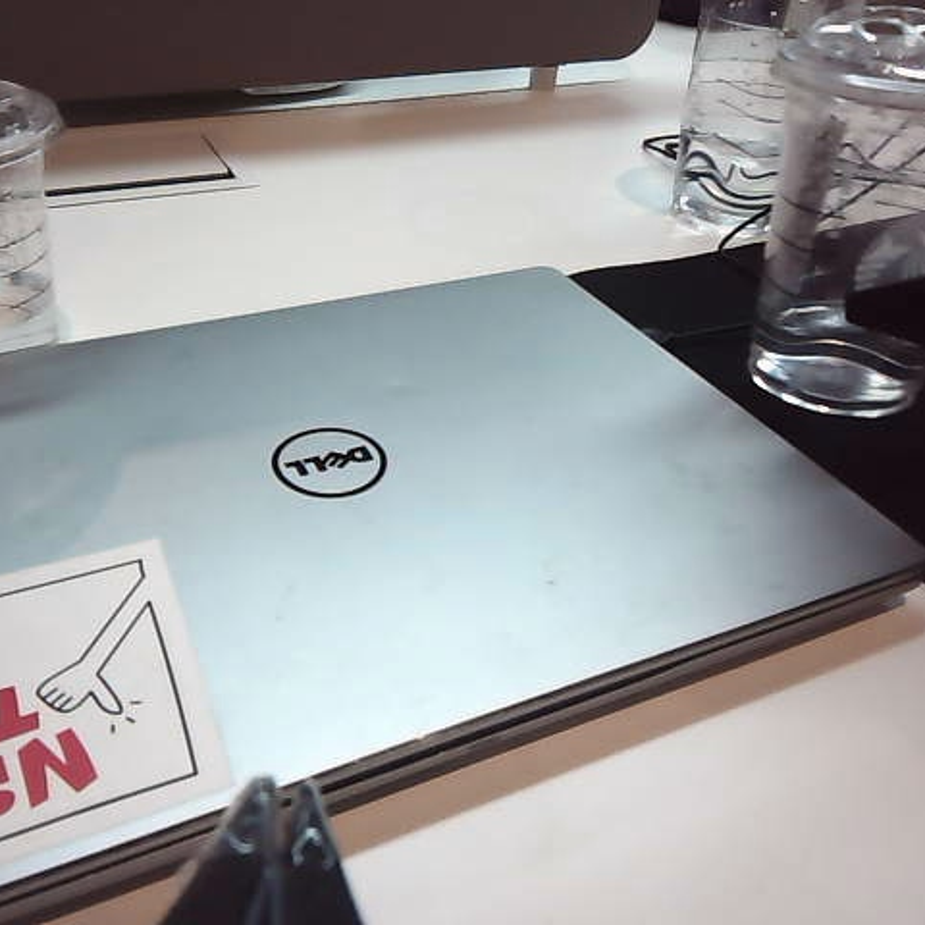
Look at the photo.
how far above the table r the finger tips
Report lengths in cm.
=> 11.8
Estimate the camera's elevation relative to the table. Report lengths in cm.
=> 20.6
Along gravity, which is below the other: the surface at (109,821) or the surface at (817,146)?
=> surface at (109,821)
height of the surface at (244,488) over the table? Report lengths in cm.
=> 1.9
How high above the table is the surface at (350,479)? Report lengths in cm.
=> 1.9
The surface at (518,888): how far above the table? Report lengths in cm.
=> 0.0
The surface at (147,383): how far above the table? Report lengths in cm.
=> 1.9
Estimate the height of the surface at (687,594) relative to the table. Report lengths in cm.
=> 1.8
